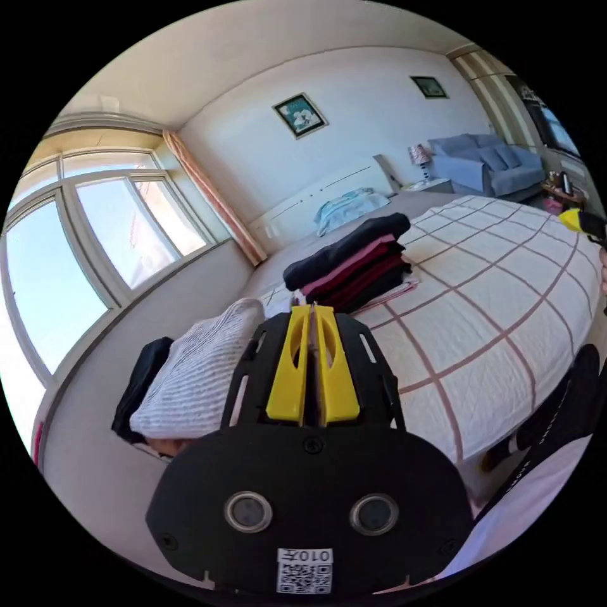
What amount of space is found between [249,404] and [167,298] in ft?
4.603

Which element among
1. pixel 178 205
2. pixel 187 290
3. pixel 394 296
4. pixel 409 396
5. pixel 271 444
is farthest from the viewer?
pixel 178 205

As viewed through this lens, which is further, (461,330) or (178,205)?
(178,205)

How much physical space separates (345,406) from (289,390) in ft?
0.078

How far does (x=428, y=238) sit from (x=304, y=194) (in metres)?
1.892

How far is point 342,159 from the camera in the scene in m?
1.811

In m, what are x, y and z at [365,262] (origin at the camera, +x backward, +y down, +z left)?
(-0.494, -0.121, -0.180)

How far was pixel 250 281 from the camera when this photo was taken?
1915 millimetres

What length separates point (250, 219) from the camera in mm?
2314

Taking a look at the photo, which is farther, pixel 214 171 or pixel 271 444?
pixel 214 171

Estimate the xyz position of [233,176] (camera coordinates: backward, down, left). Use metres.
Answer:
(-1.993, -1.750, 0.970)

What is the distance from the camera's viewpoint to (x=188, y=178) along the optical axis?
1.705m

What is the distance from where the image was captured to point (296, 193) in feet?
6.889

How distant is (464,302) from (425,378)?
238 mm

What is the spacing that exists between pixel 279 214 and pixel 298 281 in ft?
6.908

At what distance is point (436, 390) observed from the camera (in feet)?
0.845

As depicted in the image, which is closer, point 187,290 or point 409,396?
point 409,396

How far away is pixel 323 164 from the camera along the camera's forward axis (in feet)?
6.132

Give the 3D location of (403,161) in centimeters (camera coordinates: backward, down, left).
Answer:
(-171.0, -191.4, -132.6)

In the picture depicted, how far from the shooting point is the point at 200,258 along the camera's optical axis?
60.17 inches

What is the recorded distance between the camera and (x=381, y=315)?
1.655 ft

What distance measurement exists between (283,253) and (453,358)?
2042 millimetres

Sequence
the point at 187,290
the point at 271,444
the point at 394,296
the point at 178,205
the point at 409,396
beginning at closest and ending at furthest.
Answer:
1. the point at 271,444
2. the point at 409,396
3. the point at 394,296
4. the point at 187,290
5. the point at 178,205
